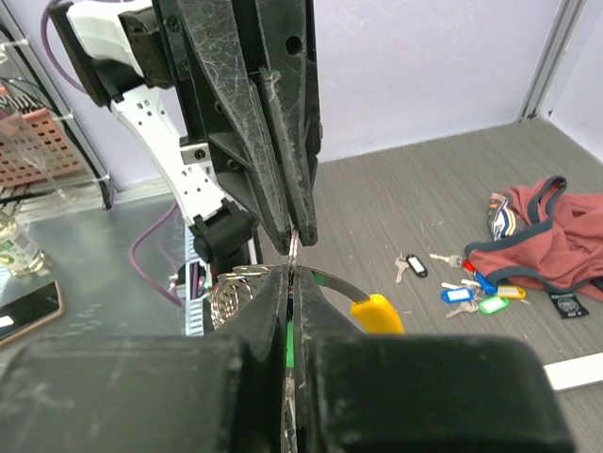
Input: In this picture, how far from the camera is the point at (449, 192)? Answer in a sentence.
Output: The point at (449, 192) lies at roughly 72.5 cm from the camera.
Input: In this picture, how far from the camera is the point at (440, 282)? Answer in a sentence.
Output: The point at (440, 282) lies at roughly 58.8 cm from the camera.
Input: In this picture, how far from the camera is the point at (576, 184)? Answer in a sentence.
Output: The point at (576, 184) lies at roughly 70.3 cm from the camera.
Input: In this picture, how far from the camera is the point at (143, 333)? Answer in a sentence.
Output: The point at (143, 333) lies at roughly 57.8 cm from the camera.
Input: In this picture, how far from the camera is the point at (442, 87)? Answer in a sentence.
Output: The point at (442, 87) lies at roughly 82.1 cm from the camera.
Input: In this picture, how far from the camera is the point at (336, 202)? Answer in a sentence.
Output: The point at (336, 202) lies at roughly 73.8 cm from the camera.
